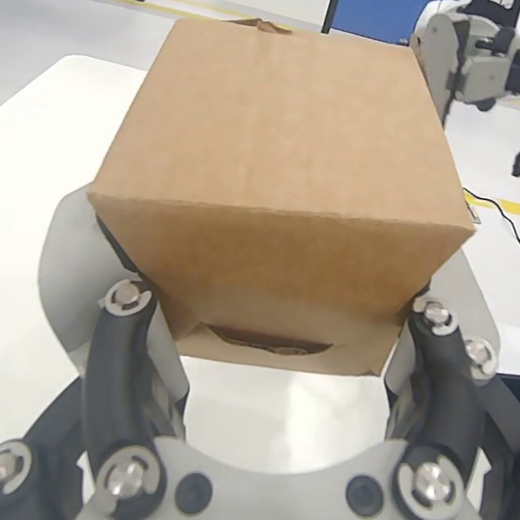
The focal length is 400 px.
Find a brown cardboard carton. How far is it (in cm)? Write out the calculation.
Pixel: (277, 178)
Endpoints: (100, 169), (471, 227)
Size in the image = √((471 − 100)² + (227 − 169)²) = 376 px
Real size ≈ 7.7 cm
Depth = focal length × real size ÷ size in the image = 400 × 7.7 ÷ 376 = 8.2 cm
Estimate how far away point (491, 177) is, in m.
2.063
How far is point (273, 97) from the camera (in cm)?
10.3
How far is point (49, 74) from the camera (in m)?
0.591
